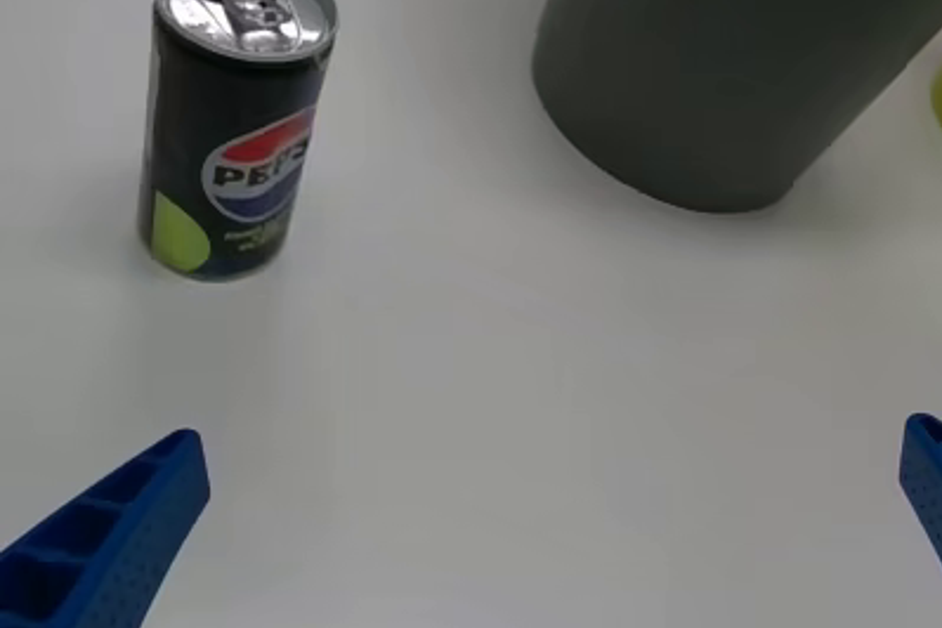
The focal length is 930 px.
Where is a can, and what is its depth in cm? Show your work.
Position in the image: (237, 67)
Endpoints: (146, 107), (313, 120)
Size in pixels = √((313 - 146)² + (120 - 107)²) = 168 px
Actual size ≈ 5.0 cm
Depth = focal length · actual size / size in pixels = 930 · 5.0 / 168 = 27.7 cm
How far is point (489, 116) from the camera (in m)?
0.44
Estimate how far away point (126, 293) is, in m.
0.31
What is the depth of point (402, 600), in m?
0.28
